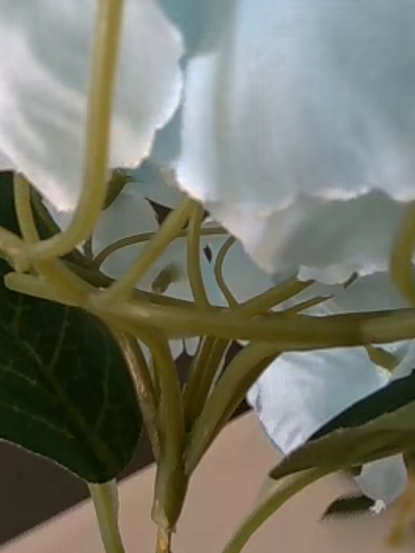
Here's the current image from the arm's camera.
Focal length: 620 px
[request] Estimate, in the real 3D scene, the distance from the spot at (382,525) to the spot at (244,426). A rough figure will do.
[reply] approx 10 centimeters
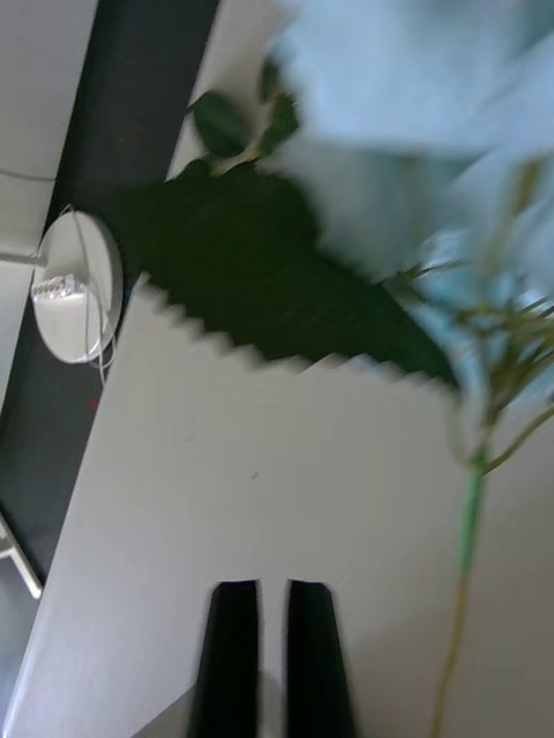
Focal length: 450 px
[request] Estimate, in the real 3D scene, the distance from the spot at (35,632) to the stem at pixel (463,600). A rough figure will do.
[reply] approx 42 centimeters
